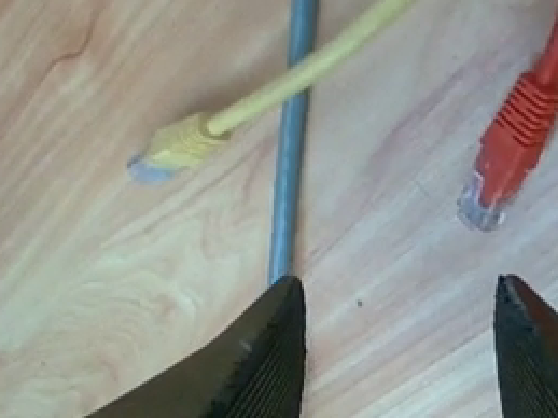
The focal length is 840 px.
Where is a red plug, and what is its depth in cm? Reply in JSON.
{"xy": [518, 132], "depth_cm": 20.1}
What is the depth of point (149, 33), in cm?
24.3
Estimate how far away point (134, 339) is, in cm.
30.1
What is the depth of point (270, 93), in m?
0.206
